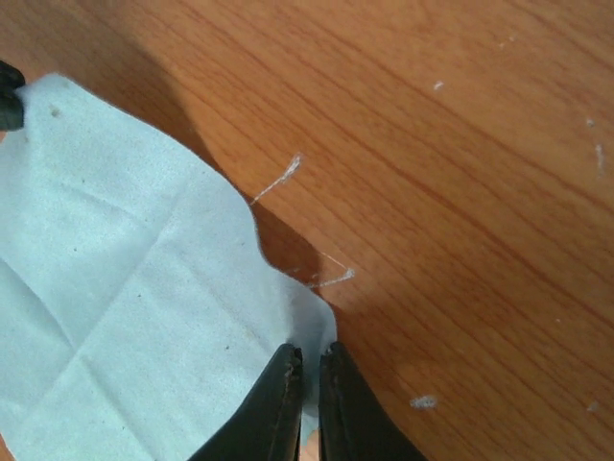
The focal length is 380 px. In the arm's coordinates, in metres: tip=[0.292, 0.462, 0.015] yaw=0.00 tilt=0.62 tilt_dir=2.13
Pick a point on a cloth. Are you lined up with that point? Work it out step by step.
Cloth: at (146, 309)
Spot straight below the gripper: (315, 353)
Error right in the image ≈ -0.057 m
Error up in the image ≈ 0.008 m
Image right, in the arm's axes = (cos(yaw), sin(yaw)) = (cos(0.00), sin(0.00)) = (1.000, 0.000)
Image up, in the arm's axes = (-sin(yaw), cos(yaw)) = (0.000, 1.000)
Move = error right · image right + error up · image up = -0.057 · (1.000, 0.000) + 0.008 · (0.000, 1.000) = (-0.057, 0.008) m
Target = tip + move = (0.292, 0.462) + (-0.057, 0.008) = (0.235, 0.470) m
Distance to move = √((-0.057)² + 0.008²) = 0.058 m
Lined up (within 0.02 m)? 0.058 ≥ 0.02, so no
